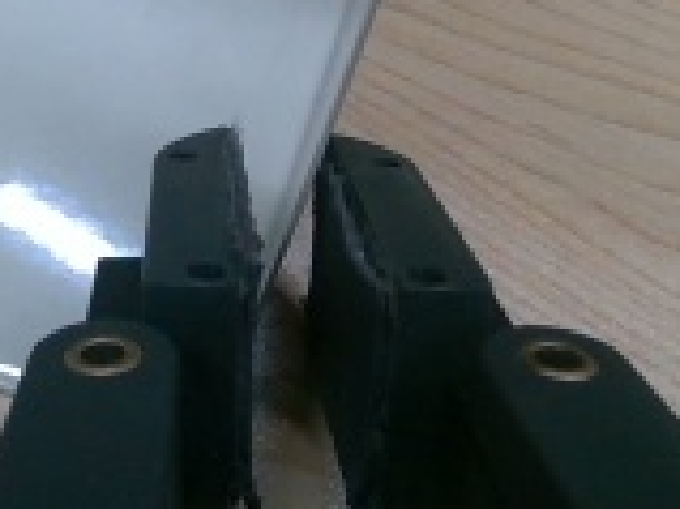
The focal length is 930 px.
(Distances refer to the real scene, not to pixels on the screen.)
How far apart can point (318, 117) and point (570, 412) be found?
6.9cm

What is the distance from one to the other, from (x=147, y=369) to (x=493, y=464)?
0.084 feet

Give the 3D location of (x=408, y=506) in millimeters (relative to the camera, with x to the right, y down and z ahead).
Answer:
(5, 21, 81)

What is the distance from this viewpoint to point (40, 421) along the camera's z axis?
0.204ft

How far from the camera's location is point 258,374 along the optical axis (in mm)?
105

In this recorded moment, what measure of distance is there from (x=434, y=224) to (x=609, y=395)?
0.023m

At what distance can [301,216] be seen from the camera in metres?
0.106

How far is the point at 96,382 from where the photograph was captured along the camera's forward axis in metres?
0.066

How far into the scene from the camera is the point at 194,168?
3.58 inches

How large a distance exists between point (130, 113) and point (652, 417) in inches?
3.11

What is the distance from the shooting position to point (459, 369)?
3.07 inches

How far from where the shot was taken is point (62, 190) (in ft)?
0.376

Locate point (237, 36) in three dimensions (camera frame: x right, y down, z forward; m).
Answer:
(-0.015, -0.032, 0.132)

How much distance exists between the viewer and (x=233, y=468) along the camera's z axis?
7.8 centimetres

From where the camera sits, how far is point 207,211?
0.276 feet

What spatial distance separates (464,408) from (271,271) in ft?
0.104

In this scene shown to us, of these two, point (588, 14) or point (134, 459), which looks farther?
point (588, 14)

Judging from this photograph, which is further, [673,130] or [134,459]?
[673,130]

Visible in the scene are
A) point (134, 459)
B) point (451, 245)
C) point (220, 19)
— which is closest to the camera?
point (134, 459)

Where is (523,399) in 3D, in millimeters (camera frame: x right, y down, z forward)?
(12, 10, 68)

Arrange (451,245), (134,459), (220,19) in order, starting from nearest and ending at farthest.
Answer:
(134,459), (451,245), (220,19)

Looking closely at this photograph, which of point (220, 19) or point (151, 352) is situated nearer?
point (151, 352)
